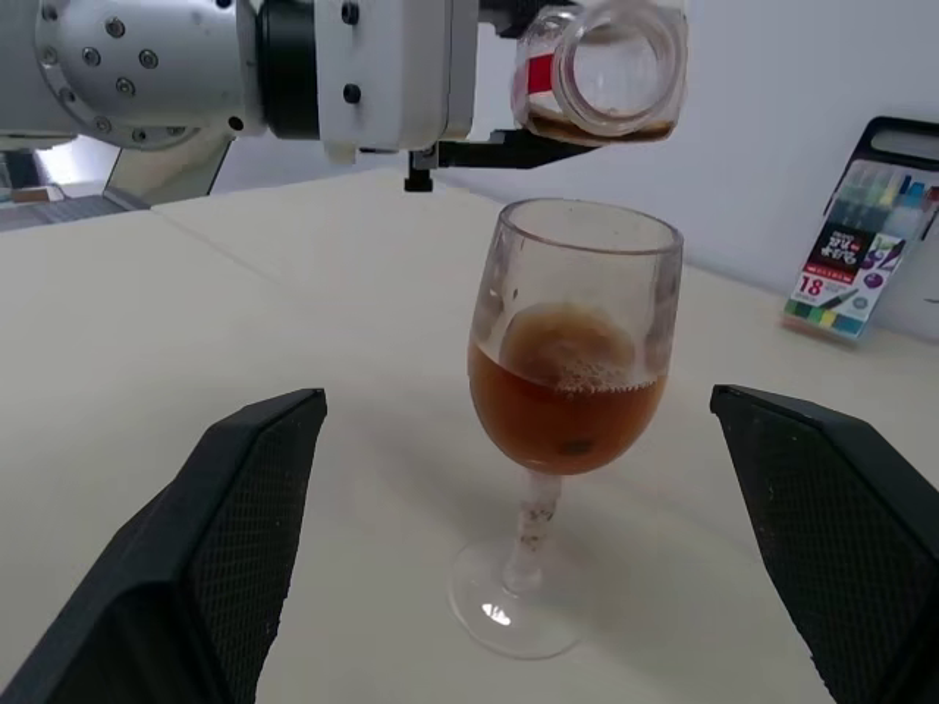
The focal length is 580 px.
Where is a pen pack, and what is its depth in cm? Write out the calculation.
Location: (882, 211)
Endpoints: (822, 330), (926, 123)
Span in the image = √((926 - 822)² + (330 - 123)²) = 232 px
Physical span ≈ 20.2 cm
Distance = focal length × physical span / span in the image = 580 × 20.2 / 232 = 50.5 cm
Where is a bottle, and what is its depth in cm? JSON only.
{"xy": [621, 40], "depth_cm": 15.8}
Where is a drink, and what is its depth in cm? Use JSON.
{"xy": [562, 402], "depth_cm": 17.8}
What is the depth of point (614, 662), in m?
0.229
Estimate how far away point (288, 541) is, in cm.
8.3
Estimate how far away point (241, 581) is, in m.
0.067
